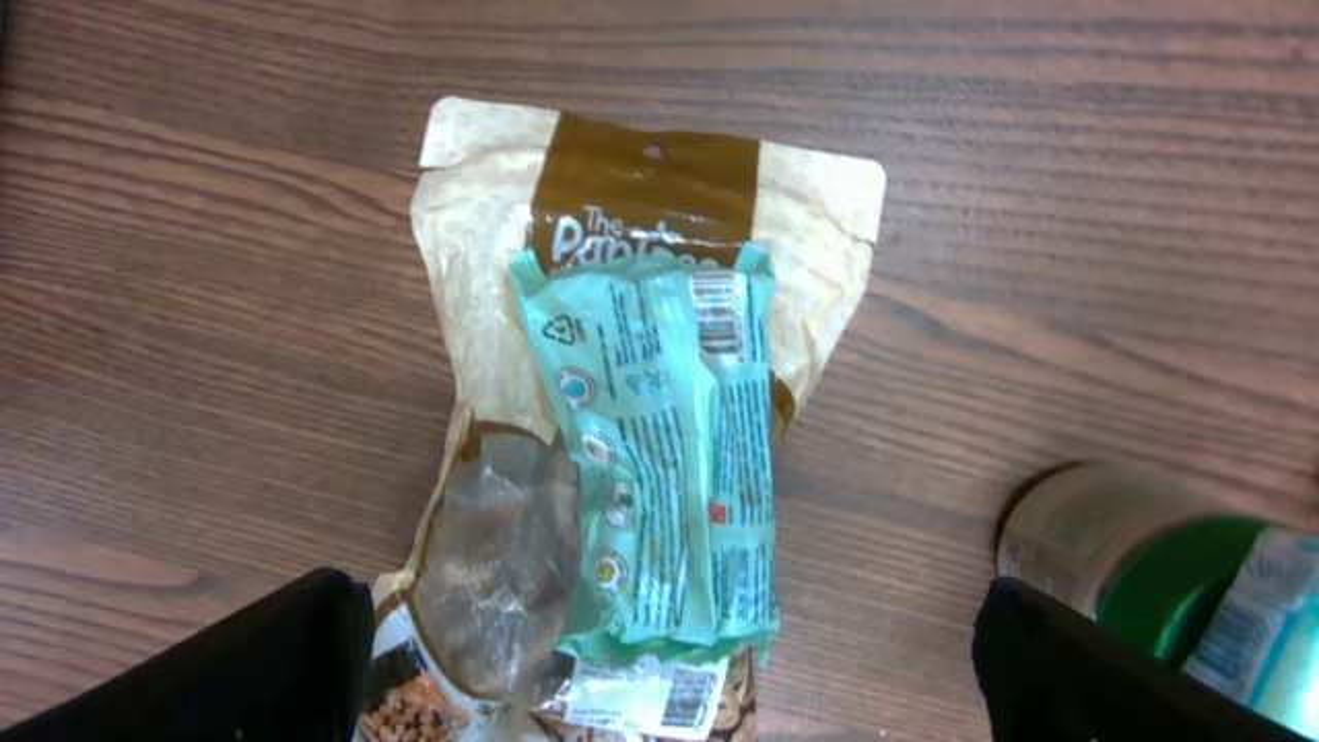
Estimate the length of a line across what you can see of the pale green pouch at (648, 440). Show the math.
Actual size ≈ 11.4 cm
Opposite edges: (642, 256), (657, 653)
Apparent size = √((657 - 642)² + (653 - 256)²) = 397 px
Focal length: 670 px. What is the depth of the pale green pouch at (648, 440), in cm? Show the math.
Depth = focal length · actual size / apparent size = 670 · 11.4 / 397 = 19.2 cm
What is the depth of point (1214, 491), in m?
0.232
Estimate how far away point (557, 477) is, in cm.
20.6
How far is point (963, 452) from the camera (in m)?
0.235
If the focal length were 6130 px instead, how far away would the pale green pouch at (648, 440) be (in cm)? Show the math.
Depth = focal length · actual size / apparent size = 6130 · 11.4 / 397 = 176.0 cm
